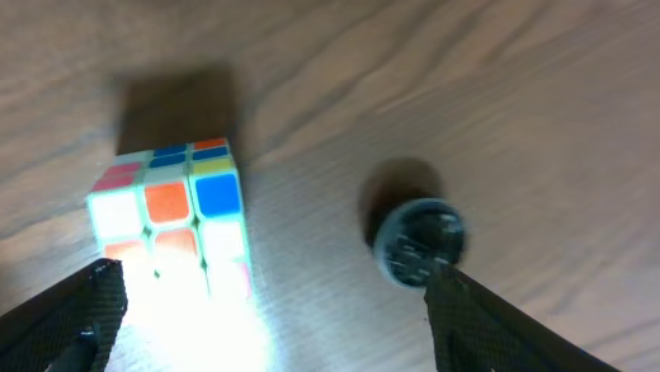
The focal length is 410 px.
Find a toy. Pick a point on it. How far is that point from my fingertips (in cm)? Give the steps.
Where the fingertips would meet: pixel (270, 295), depth ≈ 9.5 cm
Toy: pixel (164, 201), depth ≈ 15.4 cm
Ahead = object depth − fingertip depth = 15.4 − 9.5 = 5.9 cm
Right of the fingertips ≈ -4.0 cm
Down from the fingertips ≈ -1.4 cm
Straight-line distance = √(ahead² + right² + down²) = √(5.9² + (-4.0)² + (-1.4)²) = 7.3 cm
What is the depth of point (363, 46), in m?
0.210
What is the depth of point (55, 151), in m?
0.197
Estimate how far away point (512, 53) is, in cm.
22.4
